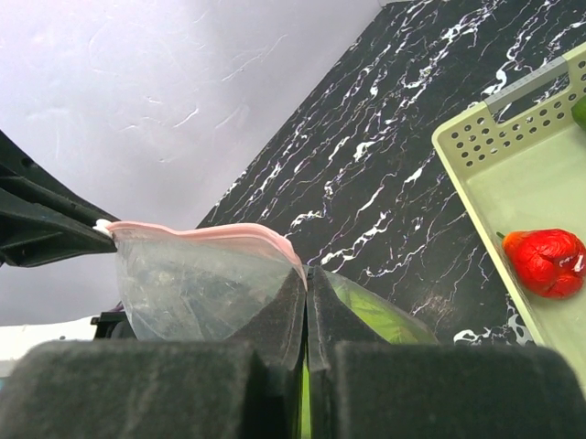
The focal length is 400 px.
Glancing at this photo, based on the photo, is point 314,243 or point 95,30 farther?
point 95,30

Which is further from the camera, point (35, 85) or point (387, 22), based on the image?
point (387, 22)

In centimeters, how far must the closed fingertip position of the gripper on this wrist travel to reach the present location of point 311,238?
43.7

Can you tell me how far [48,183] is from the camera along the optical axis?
0.29 metres

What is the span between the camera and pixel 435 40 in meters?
0.67

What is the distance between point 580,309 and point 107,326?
510 mm

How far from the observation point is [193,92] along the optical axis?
764 millimetres

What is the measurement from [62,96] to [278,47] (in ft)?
1.33

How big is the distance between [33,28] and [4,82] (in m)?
0.09

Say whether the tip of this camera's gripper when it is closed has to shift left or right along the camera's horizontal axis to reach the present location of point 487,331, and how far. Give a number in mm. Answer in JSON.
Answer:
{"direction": "right", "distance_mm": 177}

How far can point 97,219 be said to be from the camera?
0.978ft

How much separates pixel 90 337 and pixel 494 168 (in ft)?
1.72

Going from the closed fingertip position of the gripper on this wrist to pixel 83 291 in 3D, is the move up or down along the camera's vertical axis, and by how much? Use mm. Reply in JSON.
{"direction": "down", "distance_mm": 123}

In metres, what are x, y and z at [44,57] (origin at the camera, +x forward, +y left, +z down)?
(0.637, 0.389, -0.254)

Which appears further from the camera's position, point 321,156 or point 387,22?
point 387,22

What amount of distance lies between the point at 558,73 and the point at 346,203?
0.30m

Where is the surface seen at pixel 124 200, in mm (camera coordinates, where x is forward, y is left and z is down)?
(768, 320, -35)

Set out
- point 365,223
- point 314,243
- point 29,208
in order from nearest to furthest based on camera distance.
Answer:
point 29,208 < point 365,223 < point 314,243

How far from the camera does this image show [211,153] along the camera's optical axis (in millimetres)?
824

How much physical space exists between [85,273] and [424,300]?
66.3 cm

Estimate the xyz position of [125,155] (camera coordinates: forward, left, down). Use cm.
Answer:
(74.8, 30.8, -11.7)

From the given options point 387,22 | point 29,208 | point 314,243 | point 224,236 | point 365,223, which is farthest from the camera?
point 387,22

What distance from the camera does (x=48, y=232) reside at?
0.29m

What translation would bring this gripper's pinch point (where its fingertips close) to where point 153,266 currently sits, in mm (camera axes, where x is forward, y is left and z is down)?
(103, 93, 9)

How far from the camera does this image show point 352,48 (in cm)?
83.3

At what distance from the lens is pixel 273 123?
84.0 cm

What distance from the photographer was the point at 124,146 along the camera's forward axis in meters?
0.74
